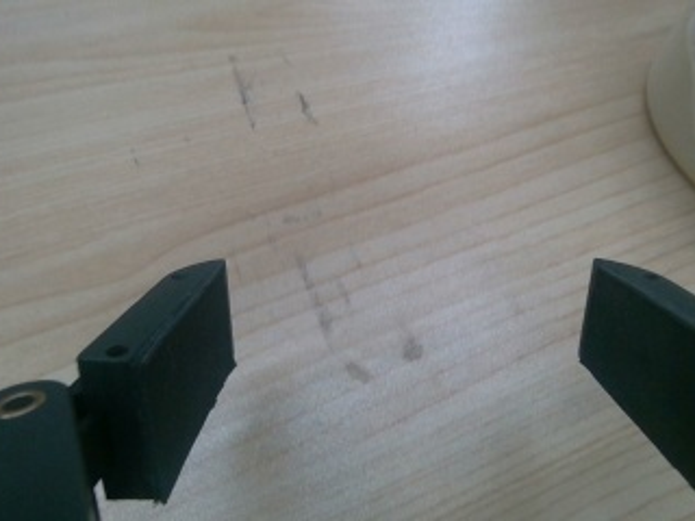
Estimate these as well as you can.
Input: How far is the spot at pixel x=161, y=252 from where the picture was taken?
Output: It's 15.3cm away.
Input: What is the range offset of the spot at pixel x=7, y=44 behind the spot at pixel x=48, y=291?
Output: Looks like 5.4cm.
Input: Guess how far the spot at pixel x=387, y=409 is from the lens.
Output: Roughly 13.0cm from the viewpoint.
Input: what is distance between the spot at pixel x=515, y=469 and the spot at pixel x=163, y=270
Output: It's about 11.8cm.
Input: Please determine how far apart the spot at pixel x=48, y=291 and the spot at pixel x=387, y=409 are.
Output: 11.0cm or so.
